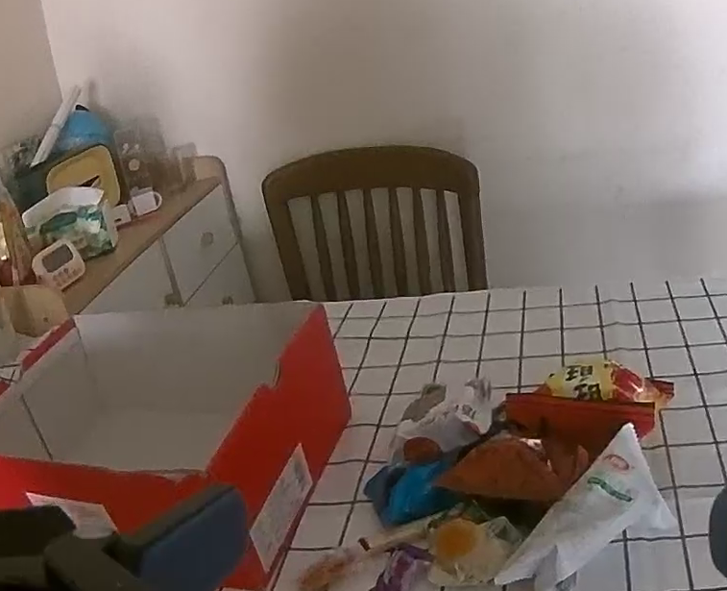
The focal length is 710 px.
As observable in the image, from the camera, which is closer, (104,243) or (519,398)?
(519,398)

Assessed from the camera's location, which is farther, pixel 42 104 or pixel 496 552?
pixel 42 104

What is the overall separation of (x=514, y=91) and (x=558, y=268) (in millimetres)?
362

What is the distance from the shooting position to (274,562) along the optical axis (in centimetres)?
44.7

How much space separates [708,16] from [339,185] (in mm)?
750

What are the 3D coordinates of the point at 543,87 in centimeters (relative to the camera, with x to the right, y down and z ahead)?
(31.5, -37.8, 122.6)

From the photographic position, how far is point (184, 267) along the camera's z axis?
1.220m

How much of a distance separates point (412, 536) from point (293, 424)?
0.116m

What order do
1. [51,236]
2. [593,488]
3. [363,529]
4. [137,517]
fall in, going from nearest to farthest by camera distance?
[593,488] → [137,517] → [363,529] → [51,236]

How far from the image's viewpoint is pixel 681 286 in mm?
677

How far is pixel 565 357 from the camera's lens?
60.5cm

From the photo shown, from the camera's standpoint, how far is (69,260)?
0.978m

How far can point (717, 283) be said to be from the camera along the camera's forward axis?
66.5 cm

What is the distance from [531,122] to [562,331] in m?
0.715

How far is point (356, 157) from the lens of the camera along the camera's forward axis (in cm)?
131.2

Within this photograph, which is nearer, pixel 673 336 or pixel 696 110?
pixel 673 336

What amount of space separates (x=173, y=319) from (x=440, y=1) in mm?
848

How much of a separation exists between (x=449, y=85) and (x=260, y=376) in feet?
2.716

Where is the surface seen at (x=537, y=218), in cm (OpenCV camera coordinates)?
(32.9, -14.9, 133.6)

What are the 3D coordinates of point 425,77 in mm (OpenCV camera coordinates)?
(105, -397, 1262)

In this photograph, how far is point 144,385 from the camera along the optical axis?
65.7cm

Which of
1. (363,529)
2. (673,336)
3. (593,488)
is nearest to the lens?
(593,488)

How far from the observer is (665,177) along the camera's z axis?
1.248m
